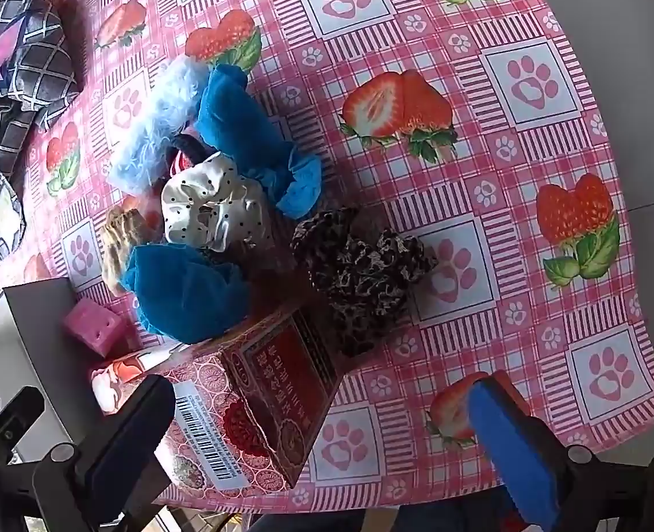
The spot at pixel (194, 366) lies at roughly 0.144 meters from the camera.
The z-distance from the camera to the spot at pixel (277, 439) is 0.152 meters.
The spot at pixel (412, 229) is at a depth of 0.266 meters.
